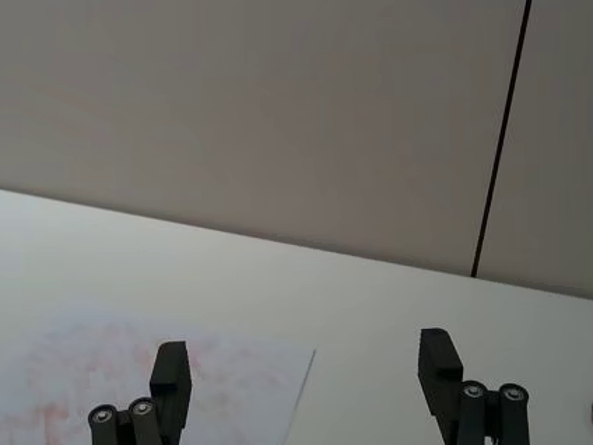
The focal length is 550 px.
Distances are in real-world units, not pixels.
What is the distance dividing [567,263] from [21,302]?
46.6 cm

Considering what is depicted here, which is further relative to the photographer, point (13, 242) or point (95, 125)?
point (95, 125)

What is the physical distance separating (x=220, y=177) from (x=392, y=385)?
0.269 m

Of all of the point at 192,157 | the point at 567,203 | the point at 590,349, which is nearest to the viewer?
the point at 590,349

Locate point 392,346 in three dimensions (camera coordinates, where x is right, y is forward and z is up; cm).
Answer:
(7.3, 42.2, -9.4)

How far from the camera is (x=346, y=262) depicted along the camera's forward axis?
1.712ft

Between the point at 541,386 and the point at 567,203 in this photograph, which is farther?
the point at 567,203

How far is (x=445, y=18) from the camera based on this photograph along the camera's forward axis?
43.5cm

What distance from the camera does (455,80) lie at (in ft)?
1.483

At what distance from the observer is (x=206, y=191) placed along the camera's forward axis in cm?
56.0

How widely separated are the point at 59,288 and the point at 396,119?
1.059 feet

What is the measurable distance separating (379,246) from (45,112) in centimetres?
37.5

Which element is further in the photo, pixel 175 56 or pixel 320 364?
pixel 175 56

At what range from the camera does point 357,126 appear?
49.1cm

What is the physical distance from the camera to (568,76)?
42.8 centimetres

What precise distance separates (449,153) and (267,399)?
0.259 metres

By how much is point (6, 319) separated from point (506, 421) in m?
0.399

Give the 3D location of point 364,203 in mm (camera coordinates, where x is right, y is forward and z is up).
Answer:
(64, 519, 18)

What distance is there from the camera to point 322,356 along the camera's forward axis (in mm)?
408

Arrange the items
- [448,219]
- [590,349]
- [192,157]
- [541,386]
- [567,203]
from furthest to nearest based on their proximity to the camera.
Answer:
[192,157]
[448,219]
[567,203]
[590,349]
[541,386]

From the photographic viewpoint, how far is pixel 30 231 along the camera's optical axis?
545mm

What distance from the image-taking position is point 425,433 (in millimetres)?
347

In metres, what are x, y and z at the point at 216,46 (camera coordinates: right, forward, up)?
(-0.073, 0.496, 0.160)
